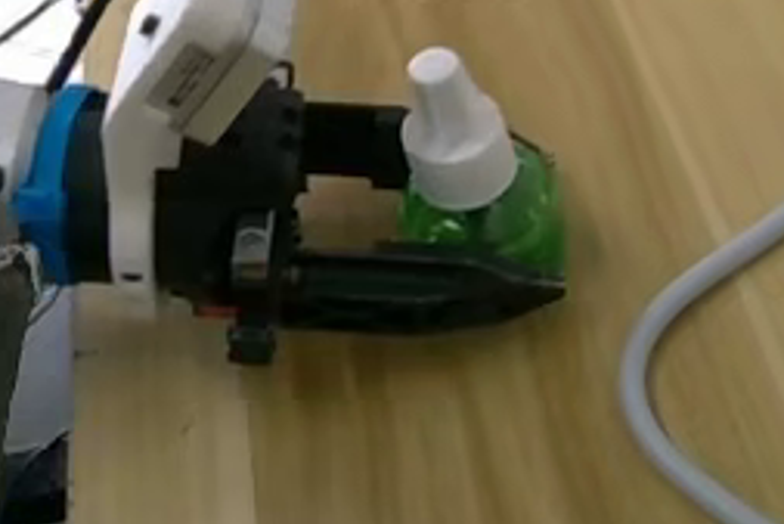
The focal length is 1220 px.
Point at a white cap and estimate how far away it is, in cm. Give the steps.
Pixel: (460, 150)
Edge pixels: (434, 47), (473, 207)
Span in pixels = √((473 − 434)² + (207 − 47)²) = 165 px
Real span ≈ 4.6 cm
Distance from the camera = focal length × real span ÷ span in pixels = 1220 × 4.6 ÷ 165 = 34.0 cm
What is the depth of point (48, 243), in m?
0.331
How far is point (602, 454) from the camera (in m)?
0.318
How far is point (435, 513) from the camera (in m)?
0.320
